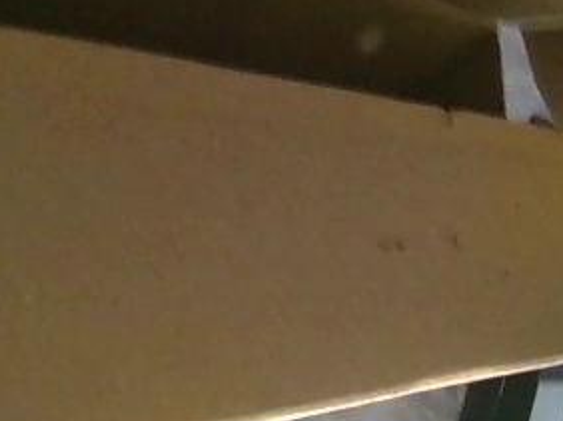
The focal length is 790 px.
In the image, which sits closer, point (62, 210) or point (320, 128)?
point (62, 210)

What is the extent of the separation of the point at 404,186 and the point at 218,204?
1.51 inches

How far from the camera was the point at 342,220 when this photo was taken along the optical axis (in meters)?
0.12

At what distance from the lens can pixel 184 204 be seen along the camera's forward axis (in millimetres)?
100

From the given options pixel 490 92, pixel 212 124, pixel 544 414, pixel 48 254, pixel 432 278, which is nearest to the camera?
pixel 48 254

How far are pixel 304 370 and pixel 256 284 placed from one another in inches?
0.52

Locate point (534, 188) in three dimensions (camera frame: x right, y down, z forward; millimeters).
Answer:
(50, -4, 157)

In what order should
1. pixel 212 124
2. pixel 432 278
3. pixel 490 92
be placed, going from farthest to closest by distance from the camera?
1. pixel 490 92
2. pixel 432 278
3. pixel 212 124

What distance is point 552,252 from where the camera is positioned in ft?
0.51

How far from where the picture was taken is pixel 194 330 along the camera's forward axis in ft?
0.32

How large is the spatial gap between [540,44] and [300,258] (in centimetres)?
10.8

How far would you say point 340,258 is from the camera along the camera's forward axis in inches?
4.55

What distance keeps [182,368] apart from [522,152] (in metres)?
0.09

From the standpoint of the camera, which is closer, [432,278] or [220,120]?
[220,120]

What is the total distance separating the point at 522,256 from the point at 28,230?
9.6 centimetres

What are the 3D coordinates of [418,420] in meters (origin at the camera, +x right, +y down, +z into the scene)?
(0.071, 0.109, 0.412)

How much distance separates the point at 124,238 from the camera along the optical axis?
0.09m

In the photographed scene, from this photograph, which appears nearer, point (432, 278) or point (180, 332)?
point (180, 332)

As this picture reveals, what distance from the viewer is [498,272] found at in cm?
14.1

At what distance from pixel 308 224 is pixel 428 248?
0.087 feet

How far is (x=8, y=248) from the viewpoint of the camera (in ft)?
0.27

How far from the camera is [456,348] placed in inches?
5.03

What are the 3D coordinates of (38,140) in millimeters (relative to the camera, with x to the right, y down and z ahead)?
(-27, -8, 88)
